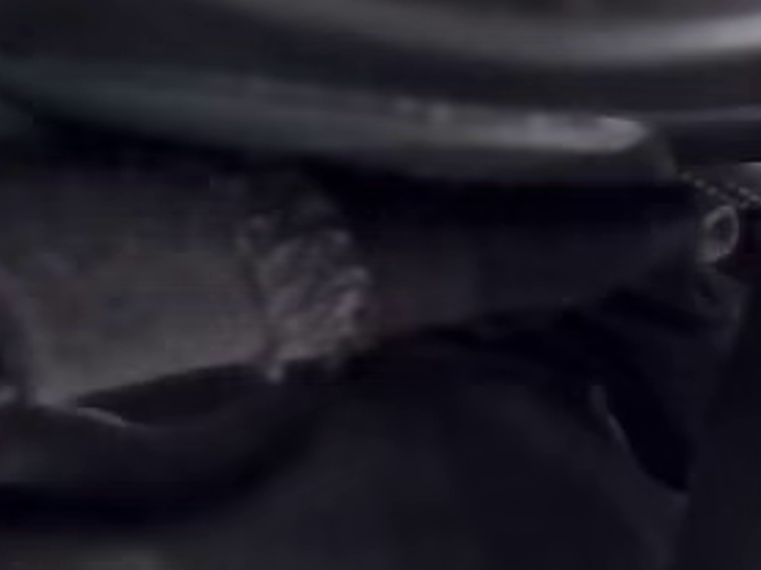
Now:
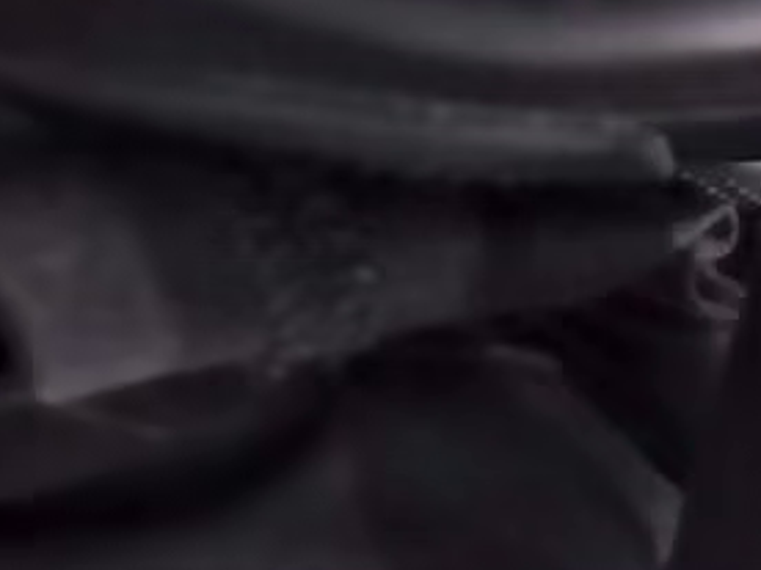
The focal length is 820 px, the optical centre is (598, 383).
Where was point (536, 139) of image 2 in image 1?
on the gripper
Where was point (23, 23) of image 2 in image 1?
on the gripper
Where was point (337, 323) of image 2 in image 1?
on the gripper
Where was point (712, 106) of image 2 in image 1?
on the gripper
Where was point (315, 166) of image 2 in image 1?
on the gripper
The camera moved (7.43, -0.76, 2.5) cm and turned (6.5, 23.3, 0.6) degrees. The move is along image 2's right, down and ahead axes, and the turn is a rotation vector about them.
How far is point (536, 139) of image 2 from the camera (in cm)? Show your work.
In image 1: it moves with the camera, so can't triangulate
Depth: about 6.1 cm
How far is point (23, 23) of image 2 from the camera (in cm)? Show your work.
In image 1: it moves with the camera, so can't triangulate
Depth: about 5.4 cm
